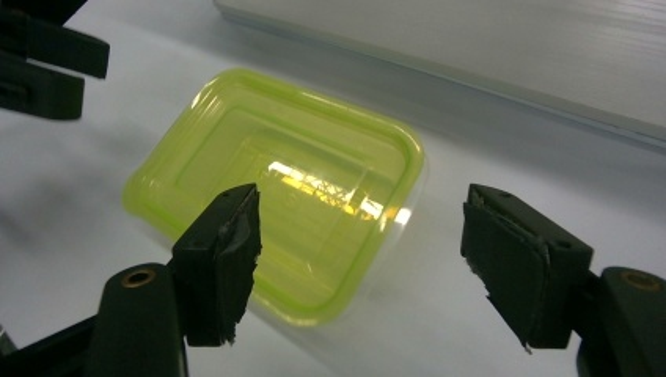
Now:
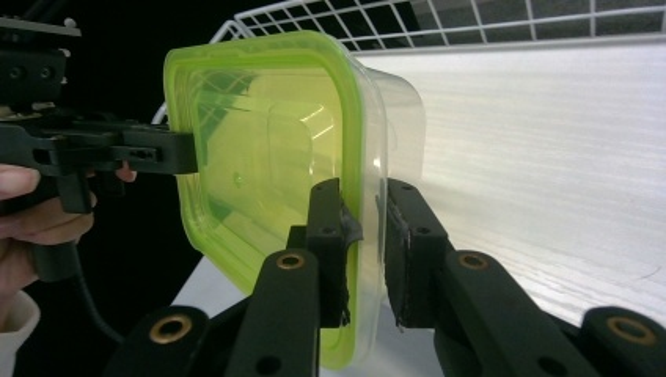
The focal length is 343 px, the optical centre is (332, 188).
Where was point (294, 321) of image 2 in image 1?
on the gripper
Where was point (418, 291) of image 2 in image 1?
on the gripper
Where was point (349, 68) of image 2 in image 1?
moved
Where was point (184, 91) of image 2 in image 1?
moved
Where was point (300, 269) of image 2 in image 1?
on the gripper
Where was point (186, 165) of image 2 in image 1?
moved
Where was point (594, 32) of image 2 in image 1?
out of view
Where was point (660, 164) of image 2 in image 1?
out of view
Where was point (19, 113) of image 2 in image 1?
out of view
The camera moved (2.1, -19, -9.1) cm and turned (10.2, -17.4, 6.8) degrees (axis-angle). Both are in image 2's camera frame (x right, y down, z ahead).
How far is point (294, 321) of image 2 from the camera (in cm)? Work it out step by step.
Same point in image 1: it moves with the camera, so can't triangulate
Estimated depth: about 5.3 cm
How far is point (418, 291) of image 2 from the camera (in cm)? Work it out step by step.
Same point in image 1: it moves with the camera, so can't triangulate
Estimated depth: about 7.5 cm
